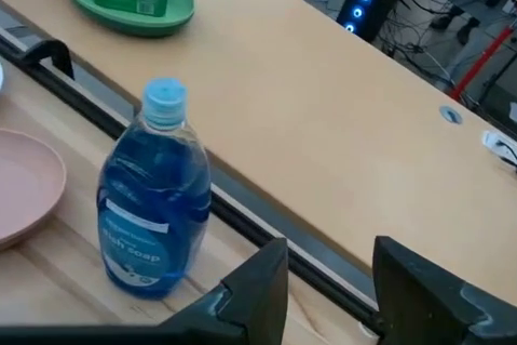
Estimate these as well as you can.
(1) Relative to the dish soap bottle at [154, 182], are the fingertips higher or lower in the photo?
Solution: lower
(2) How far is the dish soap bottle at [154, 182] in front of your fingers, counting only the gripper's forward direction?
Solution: 16.8 cm
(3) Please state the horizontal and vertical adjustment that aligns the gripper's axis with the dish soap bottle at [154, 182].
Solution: left 13.0 cm and down 3.4 cm
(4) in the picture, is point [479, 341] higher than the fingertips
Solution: no
